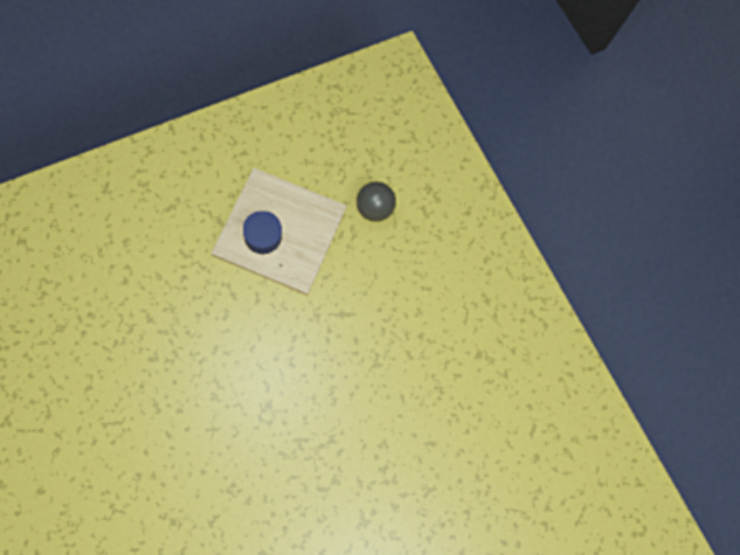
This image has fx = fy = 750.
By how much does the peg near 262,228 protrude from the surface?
~3.1cm
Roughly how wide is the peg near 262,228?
~5.3cm
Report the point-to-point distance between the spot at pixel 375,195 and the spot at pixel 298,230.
~11.7cm
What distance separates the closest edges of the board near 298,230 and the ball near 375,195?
~1.4cm
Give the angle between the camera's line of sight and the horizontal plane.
~72°
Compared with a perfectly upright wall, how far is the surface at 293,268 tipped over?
~89°
